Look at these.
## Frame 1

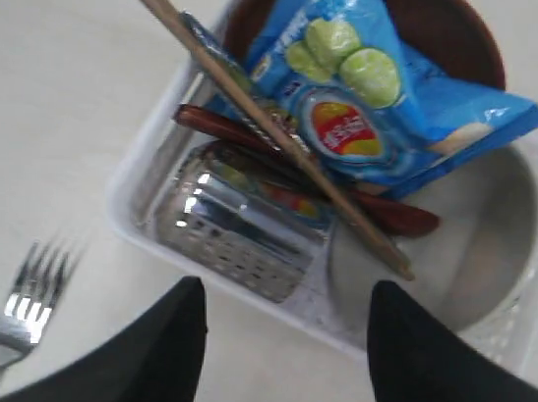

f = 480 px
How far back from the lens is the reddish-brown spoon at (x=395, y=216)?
279 millimeters
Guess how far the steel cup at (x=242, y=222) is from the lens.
244 millimeters
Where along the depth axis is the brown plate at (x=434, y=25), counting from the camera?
215 millimeters
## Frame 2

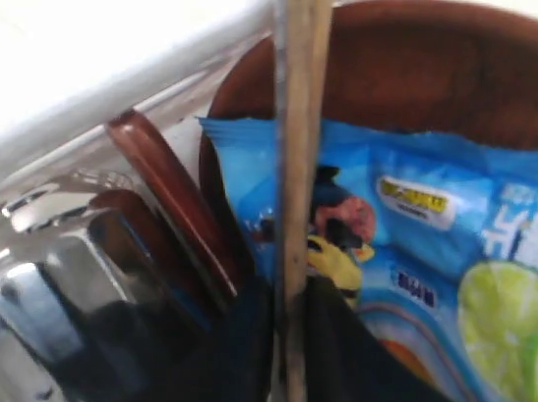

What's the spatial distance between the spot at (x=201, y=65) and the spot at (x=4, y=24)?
63 millimeters
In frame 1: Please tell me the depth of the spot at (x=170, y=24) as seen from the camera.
193 millimeters
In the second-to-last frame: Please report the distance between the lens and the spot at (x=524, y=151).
240 millimeters
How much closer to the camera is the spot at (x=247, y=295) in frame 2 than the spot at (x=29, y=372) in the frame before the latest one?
163 millimeters
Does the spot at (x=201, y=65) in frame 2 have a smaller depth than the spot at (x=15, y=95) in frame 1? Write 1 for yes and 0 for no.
1
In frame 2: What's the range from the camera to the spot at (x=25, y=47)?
157 millimeters
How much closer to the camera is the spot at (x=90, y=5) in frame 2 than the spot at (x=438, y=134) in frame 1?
35 millimeters
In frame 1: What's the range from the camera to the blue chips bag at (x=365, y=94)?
200 millimeters
